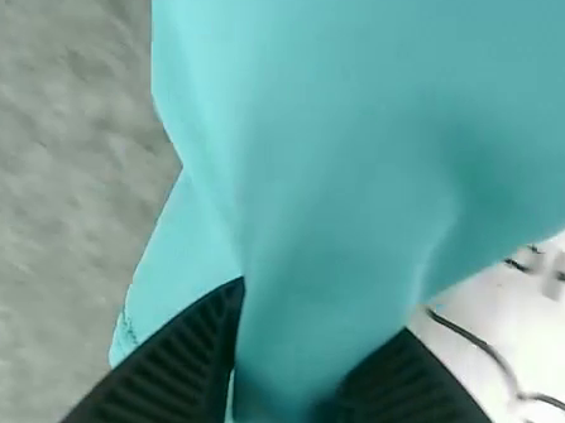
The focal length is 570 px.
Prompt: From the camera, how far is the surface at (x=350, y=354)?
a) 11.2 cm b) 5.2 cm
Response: a) 11.2 cm

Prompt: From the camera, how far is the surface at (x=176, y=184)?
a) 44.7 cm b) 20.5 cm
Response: b) 20.5 cm

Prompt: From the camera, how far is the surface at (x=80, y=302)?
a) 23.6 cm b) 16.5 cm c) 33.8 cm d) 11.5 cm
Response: a) 23.6 cm

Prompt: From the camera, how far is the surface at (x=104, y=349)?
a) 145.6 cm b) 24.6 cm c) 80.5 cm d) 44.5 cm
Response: b) 24.6 cm

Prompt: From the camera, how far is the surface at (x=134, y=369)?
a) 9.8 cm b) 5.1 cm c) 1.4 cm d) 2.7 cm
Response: a) 9.8 cm

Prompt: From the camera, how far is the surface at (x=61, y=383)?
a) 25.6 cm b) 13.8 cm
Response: a) 25.6 cm

